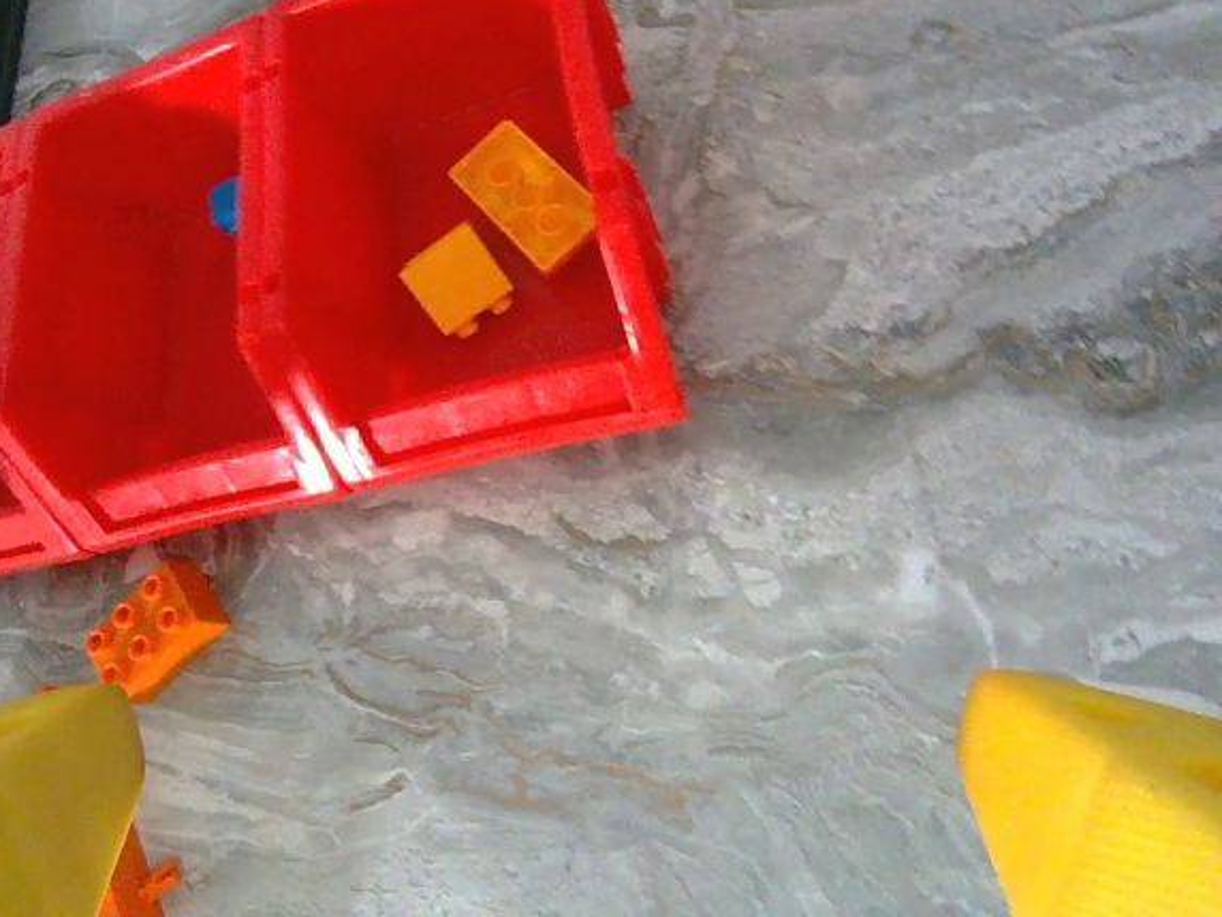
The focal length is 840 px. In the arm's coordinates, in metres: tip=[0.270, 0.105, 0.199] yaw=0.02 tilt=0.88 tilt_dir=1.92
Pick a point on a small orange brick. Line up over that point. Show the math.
Small orange brick: pixel (169, 618)
Spot straight below the gripper: (772, 723)
Gap right in the picture: about -0.217 m
Gap up in the picture: about 0.041 m
Picture right, in the arm's axes = (cos(yaw), sin(yaw)) = (cos(0.02), sin(0.02)) = (1.000, 0.020)
Picture up, in the arm's axes = (-sin(yaw), cos(yaw)) = (-0.020, 1.000)
Move = gap right * picture right + gap up * picture up = -0.217 * (1.000, 0.020) + 0.041 * (-0.020, 1.000) = (-0.218, 0.037) m
Goal = tip + move = (0.270, 0.105) + (-0.218, 0.037) = (0.052, 0.142) m
Distance to move = sqrt((-0.218)^2 + 0.037^2) = 0.221 m
Lined up already (within 0.02 m)? 0.221 >= 0.02, so no
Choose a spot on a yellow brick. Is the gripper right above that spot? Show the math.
Yellow brick: pixel (507, 174)
Spot straight below the gripper: (772, 723)
Gap right in the picture: about -0.070 m
Gap up in the picture: about 0.194 m
Picture right, in the arm's axes = (cos(yaw), sin(yaw)) = (cos(0.02), sin(0.02)) = (1.000, 0.020)
Picture up, in the arm's axes = (-sin(yaw), cos(yaw)) = (-0.020, 1.000)
Move = gap right * picture right + gap up * picture up = -0.070 * (1.000, 0.020) + 0.194 * (-0.020, 1.000) = (-0.074, 0.193) m
Goal = tip + move = (0.270, 0.105) + (-0.074, 0.193) = (0.196, 0.298) m
Distance to move = sqrt((-0.074)^2 + 0.193^2) = 0.207 m
Lined up (within 0.02 m)? 0.207 >= 0.02, so no
